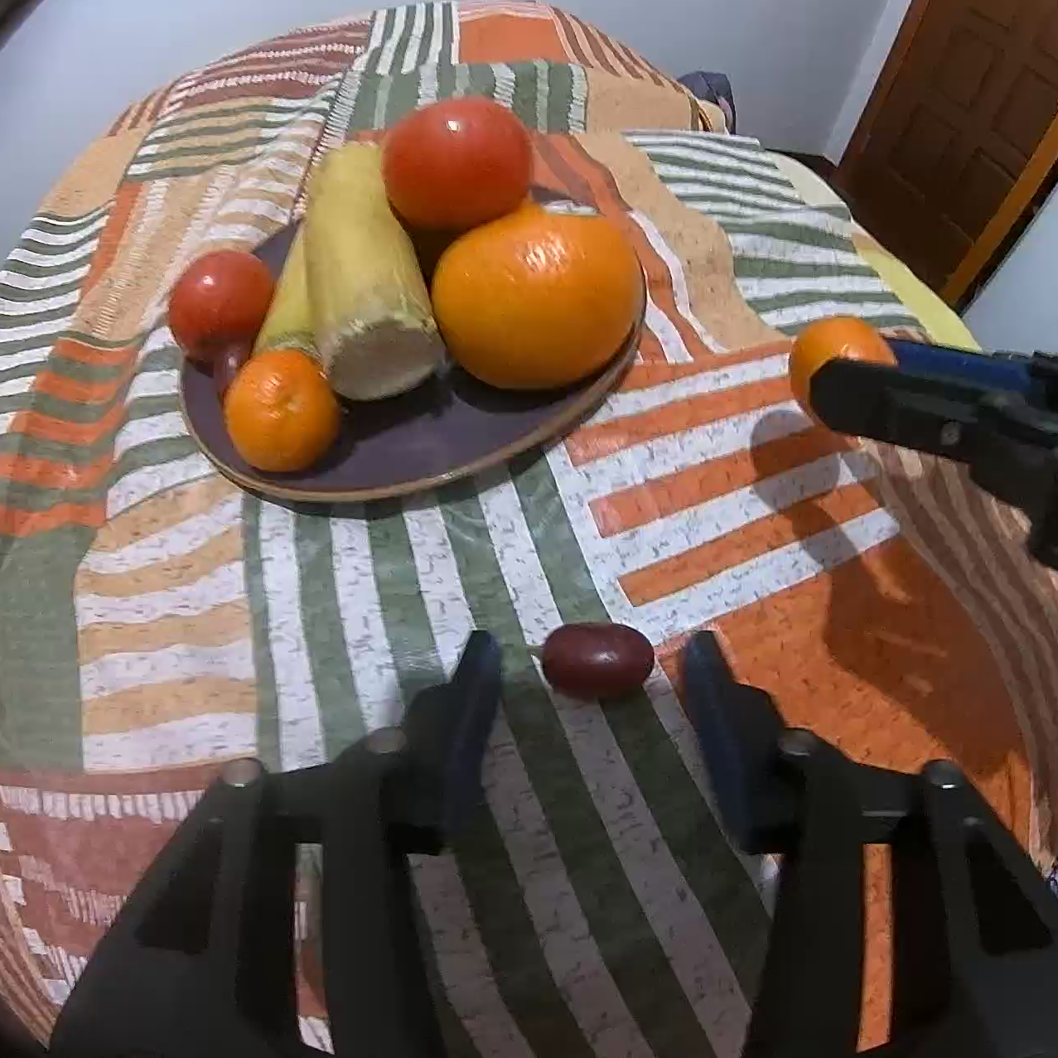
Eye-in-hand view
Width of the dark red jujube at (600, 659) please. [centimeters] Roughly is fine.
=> about 2 cm
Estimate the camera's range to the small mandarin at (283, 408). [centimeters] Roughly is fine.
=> about 12 cm
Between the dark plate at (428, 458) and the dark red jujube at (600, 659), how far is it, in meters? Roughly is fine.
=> about 0.08 m
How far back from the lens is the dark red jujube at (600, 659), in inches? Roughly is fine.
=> about 5 in
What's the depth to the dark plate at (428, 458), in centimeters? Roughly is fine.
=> about 15 cm
